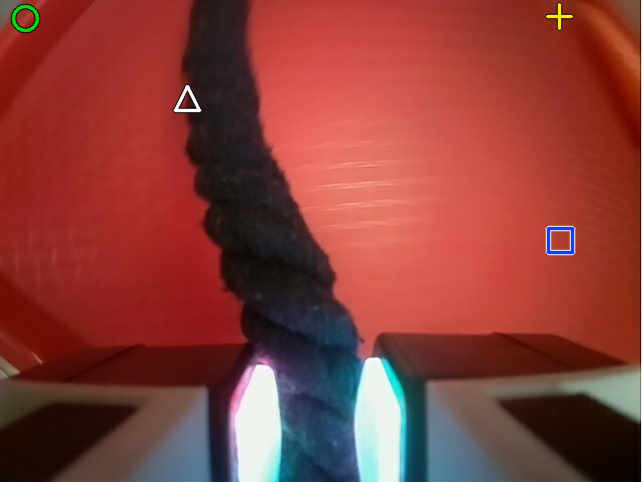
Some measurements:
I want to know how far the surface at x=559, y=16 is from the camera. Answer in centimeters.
14 cm

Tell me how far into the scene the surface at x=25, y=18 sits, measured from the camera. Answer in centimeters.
10 cm

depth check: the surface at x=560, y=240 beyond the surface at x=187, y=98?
Yes

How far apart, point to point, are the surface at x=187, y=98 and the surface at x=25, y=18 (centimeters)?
6 cm

